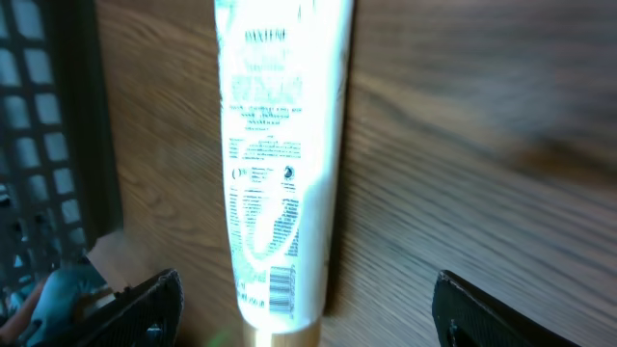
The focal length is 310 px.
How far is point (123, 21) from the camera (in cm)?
26.7
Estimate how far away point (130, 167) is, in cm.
33.3
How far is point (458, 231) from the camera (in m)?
0.14
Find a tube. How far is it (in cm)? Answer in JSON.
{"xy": [283, 37], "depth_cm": 13.9}
